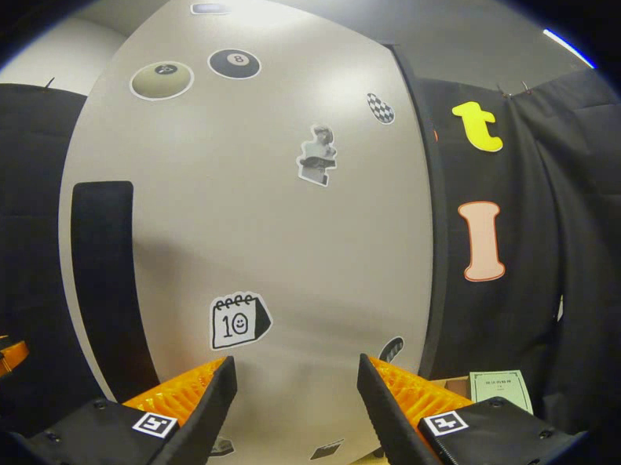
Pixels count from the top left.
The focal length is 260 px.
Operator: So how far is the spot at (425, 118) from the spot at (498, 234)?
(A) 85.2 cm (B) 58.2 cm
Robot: B
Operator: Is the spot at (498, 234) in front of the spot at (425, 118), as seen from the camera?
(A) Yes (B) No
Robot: B
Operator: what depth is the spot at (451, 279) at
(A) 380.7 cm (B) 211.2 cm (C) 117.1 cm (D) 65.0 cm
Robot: D
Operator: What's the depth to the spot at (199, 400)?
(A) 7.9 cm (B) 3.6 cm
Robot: A
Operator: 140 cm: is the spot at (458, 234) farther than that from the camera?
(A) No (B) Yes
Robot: A
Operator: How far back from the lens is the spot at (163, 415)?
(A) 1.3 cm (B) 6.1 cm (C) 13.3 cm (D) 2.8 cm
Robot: B
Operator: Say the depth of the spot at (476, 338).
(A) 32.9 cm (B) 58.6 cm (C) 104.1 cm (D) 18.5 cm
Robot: B
